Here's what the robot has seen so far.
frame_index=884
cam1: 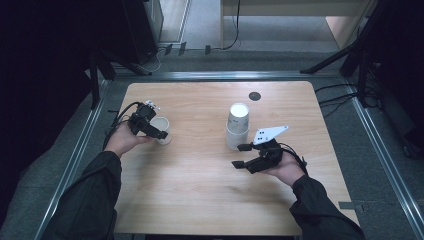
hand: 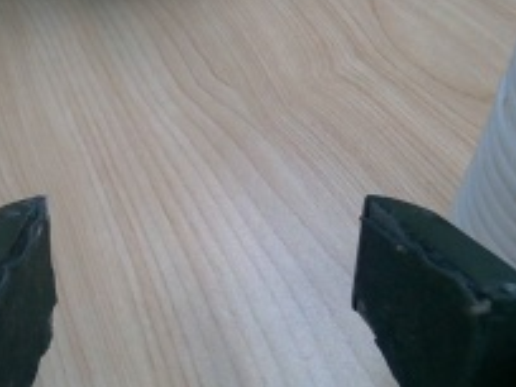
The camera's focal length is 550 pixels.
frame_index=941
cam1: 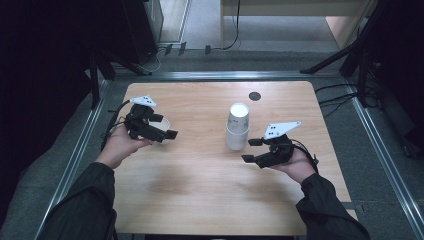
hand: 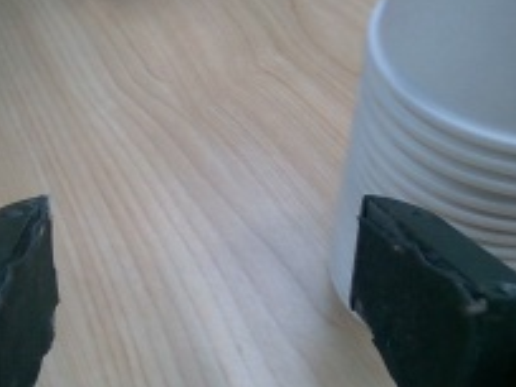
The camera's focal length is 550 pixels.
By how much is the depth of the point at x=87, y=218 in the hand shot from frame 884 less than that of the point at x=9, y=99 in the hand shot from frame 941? 0.060 m
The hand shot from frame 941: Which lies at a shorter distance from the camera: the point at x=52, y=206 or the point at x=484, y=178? The point at x=484, y=178
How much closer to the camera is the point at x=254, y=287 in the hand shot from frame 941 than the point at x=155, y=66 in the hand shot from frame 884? 0.072 m
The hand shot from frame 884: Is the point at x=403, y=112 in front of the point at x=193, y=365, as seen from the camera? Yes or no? No
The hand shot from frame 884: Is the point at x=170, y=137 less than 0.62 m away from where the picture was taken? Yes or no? Yes
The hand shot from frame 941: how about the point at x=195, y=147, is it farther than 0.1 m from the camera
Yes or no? Yes
